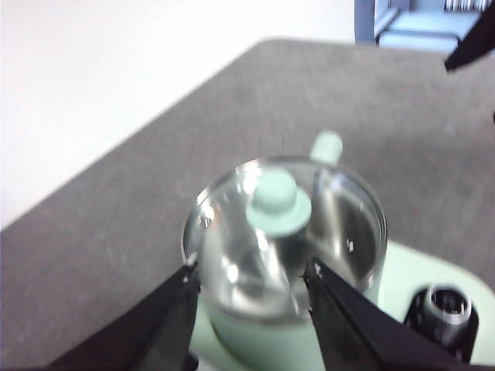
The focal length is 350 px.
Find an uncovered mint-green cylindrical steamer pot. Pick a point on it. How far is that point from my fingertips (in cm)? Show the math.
Where the fingertips would meet: pixel (256, 270), depth ≈ 12.3 cm
Uncovered mint-green cylindrical steamer pot: pixel (277, 212), depth ≈ 24.9 cm
Forward = object depth − fingertip depth = 24.9 − 12.3 = 12.6 cm
Right of the fingertips ≈ 1.6 cm
Down from the fingertips ≈ -1.1 cm
Straight-line distance = √(forward² + right² + down²) = √(12.6² + 1.6² + (-1.1)²) = 12.7 cm
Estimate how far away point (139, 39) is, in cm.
65.8
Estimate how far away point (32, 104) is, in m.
0.545
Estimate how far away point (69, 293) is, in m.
0.440
